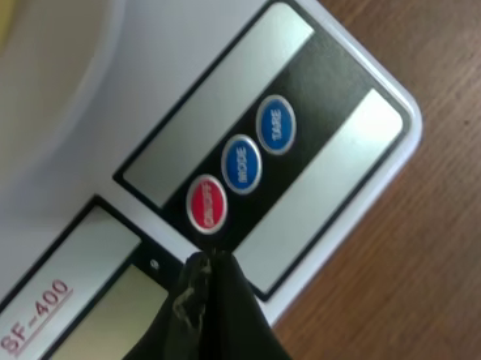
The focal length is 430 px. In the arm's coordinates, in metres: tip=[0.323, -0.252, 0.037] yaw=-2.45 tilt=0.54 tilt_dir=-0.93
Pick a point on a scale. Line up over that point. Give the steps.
Scale: at (235, 150)
Spot straight below the gripper: (214, 255)
Offset right in the image ≈ 0.006 m
Offset up in the image ≈ 0.029 m
Image right, in the arm's axes = (cos(yaw), sin(yaw)) = (cos(-2.45), sin(-2.45)) = (-0.770, -0.638)
Image up, in the arm's axes = (-sin(yaw), cos(yaw)) = (0.638, -0.770)
Move = offset right * image right + offset up * image up = 0.006 * (-0.770, -0.638) + 0.029 * (0.638, -0.770) = (0.014, -0.026) m
New position = tip + move = (0.323, -0.252) + (0.014, -0.026) = (0.337, -0.278) m
Length of the move = sqrt(0.014^2 + (-0.026)^2) = 0.030 m
Already lined up (within 0.02 m)? 0.030 >= 0.02, so no
